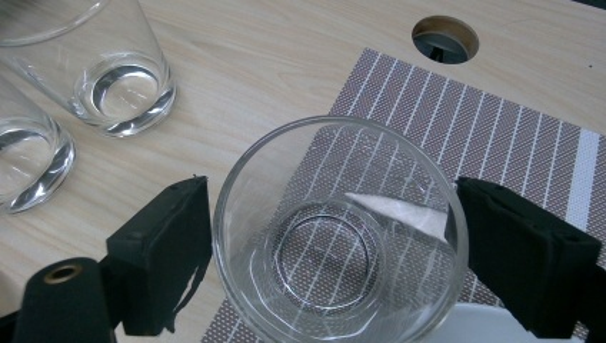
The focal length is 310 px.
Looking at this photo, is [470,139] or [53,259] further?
[470,139]

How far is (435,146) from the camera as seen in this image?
0.20 metres

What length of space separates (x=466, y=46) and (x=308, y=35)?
0.12 meters

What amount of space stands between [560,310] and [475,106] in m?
0.17

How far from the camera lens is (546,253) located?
6.4 cm

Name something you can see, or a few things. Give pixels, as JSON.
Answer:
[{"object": "empty clear glass", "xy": [339, 236]}]

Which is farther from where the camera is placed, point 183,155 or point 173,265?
point 183,155

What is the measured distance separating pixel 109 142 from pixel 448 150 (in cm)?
21.7

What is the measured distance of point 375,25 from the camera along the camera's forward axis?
24.0 cm

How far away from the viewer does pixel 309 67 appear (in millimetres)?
223

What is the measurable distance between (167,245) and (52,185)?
16.2 cm

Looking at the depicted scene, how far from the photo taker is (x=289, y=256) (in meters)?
0.17

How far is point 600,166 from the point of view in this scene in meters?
0.19

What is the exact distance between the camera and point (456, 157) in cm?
19.3

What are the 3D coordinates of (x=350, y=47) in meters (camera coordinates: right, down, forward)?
(0.036, -0.092, 0.231)

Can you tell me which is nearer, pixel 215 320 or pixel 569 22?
pixel 215 320

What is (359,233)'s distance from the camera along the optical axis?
0.571 feet

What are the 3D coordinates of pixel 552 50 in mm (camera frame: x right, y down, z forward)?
(185, -89, 228)
